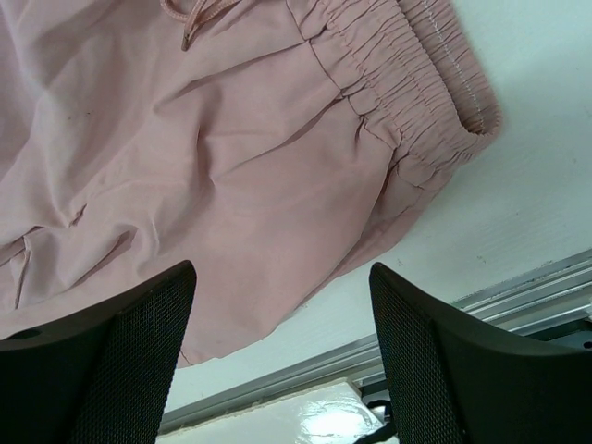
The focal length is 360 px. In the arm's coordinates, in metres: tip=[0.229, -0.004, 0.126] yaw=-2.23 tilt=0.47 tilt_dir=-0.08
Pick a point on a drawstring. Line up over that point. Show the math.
Drawstring: pixel (200, 14)
Going straight down, the gripper lands at: (326, 185)
Error right in the image ≈ -0.073 m
Error up in the image ≈ 0.095 m
Image right, in the arm's axes = (cos(yaw), sin(yaw)) = (cos(-2.23), sin(-2.23)) = (-0.612, -0.790)
Image up, in the arm's axes = (-sin(yaw), cos(yaw)) = (0.790, -0.612)
Move = error right × image right + error up × image up = -0.073 × (-0.612, -0.790) + 0.095 × (0.790, -0.612) = (0.120, 0.000) m
Goal = tip + move = (0.229, -0.004) + (0.120, 0.000) = (0.349, -0.004) m
Length of the move = √(0.120² + 0.000²) = 0.120 m
Already lined up (within 0.02 m)? 0.120 ≥ 0.02, so no
